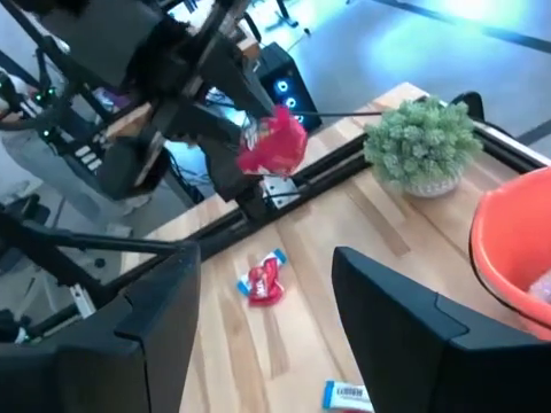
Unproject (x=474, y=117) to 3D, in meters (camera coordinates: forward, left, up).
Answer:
(0.676, -0.343, 0.154)

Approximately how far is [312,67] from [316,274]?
2.89 meters

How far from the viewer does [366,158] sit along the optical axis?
0.58 m

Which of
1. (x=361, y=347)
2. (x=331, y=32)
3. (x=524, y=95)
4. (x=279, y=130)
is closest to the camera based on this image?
(x=361, y=347)

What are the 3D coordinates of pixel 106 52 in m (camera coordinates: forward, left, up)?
(0.196, 0.093, 0.085)

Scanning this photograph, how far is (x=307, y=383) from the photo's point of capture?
479 millimetres

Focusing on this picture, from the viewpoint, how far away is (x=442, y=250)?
1.729 ft

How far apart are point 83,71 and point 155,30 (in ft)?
0.16

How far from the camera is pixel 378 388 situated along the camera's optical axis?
0.08 meters

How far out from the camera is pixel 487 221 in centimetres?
38.0

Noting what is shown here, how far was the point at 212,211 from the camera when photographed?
0.82 metres

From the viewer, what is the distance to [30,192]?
9.178ft

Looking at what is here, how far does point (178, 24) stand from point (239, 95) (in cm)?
5.7

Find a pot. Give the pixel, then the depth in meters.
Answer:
[434,187], 0.549 meters

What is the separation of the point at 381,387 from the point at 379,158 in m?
0.50

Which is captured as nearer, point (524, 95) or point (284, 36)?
point (524, 95)

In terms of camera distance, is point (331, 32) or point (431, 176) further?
point (331, 32)

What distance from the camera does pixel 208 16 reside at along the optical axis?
0.23 m
